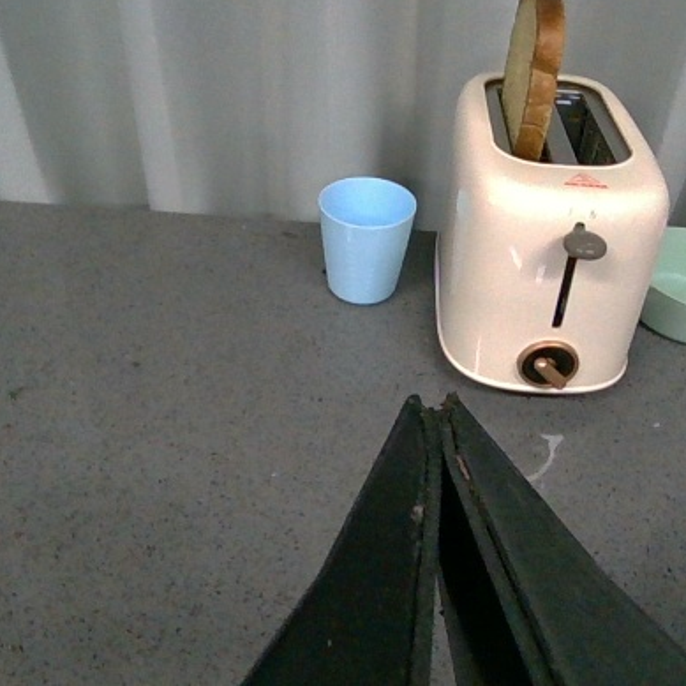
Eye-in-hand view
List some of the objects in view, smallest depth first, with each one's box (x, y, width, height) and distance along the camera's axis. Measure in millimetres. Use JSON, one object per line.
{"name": "cream toaster", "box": [436, 74, 232, 319], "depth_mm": 427}
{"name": "blue cup", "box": [319, 176, 97, 129], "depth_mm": 606}

